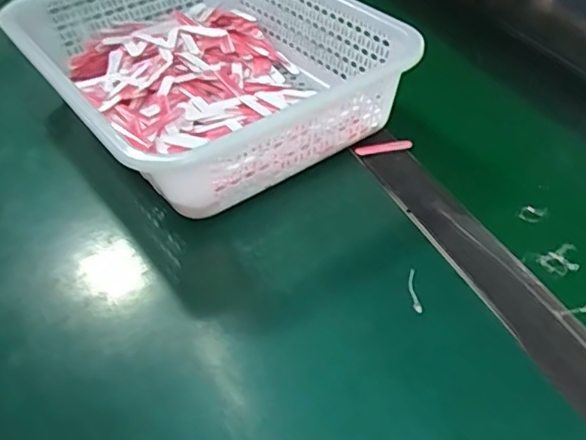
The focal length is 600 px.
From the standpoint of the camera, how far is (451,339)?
0.362 metres

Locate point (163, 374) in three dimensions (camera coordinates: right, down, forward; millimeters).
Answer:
(-77, 93, 365)

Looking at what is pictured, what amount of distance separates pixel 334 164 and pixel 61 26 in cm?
28.6

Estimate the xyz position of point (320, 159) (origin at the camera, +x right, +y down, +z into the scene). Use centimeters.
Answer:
(2.3, -4.9, 49.0)

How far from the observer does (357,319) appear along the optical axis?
381mm

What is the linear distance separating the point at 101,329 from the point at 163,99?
0.230m

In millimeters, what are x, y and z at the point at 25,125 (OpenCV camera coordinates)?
(-240, -85, 570)

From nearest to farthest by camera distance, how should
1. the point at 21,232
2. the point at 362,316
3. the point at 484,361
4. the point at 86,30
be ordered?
the point at 484,361
the point at 362,316
the point at 21,232
the point at 86,30

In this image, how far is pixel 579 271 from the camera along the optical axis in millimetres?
394

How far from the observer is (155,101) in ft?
1.765

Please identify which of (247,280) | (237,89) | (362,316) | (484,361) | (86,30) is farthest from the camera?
(86,30)

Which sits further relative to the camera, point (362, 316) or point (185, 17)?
point (185, 17)

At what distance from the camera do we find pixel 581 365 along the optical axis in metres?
0.330

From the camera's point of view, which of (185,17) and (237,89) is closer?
(237,89)

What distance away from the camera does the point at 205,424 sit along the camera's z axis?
0.337 meters

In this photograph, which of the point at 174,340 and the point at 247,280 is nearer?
the point at 174,340

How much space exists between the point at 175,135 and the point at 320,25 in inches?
7.21

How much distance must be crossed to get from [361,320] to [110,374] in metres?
0.157

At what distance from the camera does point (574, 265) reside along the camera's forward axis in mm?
397

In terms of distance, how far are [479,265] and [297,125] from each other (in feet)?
0.539

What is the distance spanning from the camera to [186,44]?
604mm

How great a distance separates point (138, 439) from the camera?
336 mm

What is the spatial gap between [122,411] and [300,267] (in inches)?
6.00
